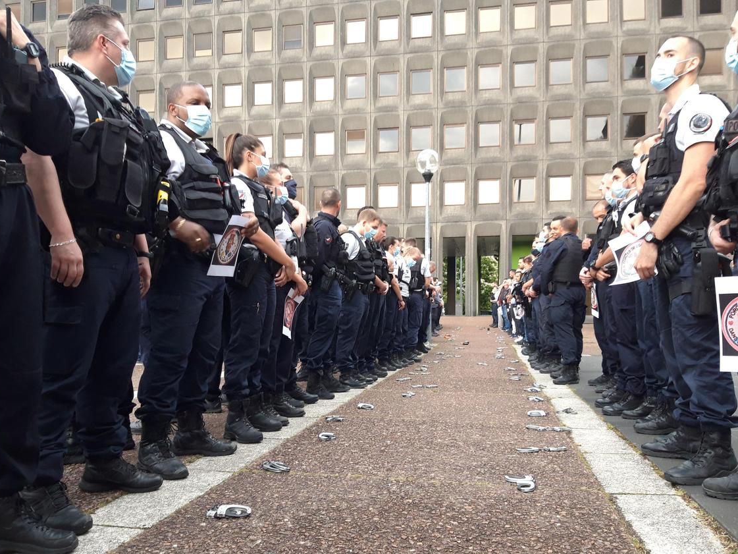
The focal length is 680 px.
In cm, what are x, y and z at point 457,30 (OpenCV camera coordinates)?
(445, -1242, 3450)

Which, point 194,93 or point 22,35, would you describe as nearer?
point 22,35

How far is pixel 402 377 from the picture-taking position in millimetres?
9203

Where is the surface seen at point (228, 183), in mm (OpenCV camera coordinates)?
(-874, -580, 4219)

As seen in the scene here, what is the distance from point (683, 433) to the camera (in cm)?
418

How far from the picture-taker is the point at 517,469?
152 inches

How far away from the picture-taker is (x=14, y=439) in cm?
243

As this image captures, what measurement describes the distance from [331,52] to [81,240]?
34.5 meters

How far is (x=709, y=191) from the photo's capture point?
137 inches

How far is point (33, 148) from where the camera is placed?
7.99ft

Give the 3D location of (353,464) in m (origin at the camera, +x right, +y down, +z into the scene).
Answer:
(-0.09, 1.07, 3.91)

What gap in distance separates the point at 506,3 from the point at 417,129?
746 cm

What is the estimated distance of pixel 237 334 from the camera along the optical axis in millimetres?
4730

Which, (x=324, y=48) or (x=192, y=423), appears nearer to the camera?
(x=192, y=423)

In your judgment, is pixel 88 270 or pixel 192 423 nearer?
pixel 88 270

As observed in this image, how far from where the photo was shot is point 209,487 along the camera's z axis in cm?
338

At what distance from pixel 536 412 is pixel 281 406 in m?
2.18

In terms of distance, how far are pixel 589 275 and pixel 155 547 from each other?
585 cm

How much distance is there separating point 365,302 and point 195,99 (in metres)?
4.46

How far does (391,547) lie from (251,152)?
3.42 m

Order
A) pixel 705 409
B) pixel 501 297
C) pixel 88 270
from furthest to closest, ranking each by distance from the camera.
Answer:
pixel 501 297, pixel 705 409, pixel 88 270

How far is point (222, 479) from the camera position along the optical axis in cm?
355

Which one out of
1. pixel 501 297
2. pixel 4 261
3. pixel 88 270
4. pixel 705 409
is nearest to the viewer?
pixel 4 261
